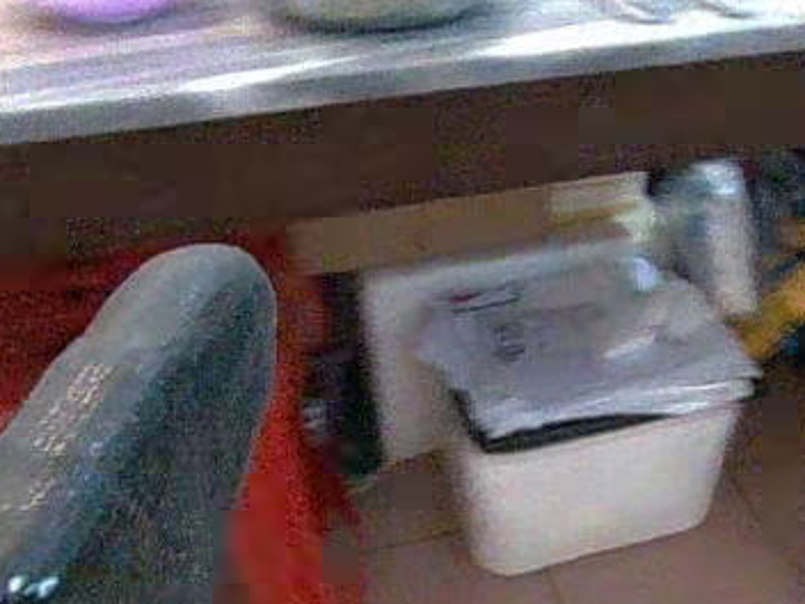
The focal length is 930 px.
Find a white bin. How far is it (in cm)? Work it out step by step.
Location: (538, 506)
Endpoints: (458, 499), (714, 484)
Size in pixels = √((714 - 458)² + (499 - 484)²) = 256 px
Actual size ≈ 29.3 cm
Depth = focal length · actual size / size in pixels = 930 · 29.3 / 256 = 106.4 cm
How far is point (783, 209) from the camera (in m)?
1.072
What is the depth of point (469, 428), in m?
0.910
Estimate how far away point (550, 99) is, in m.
0.487
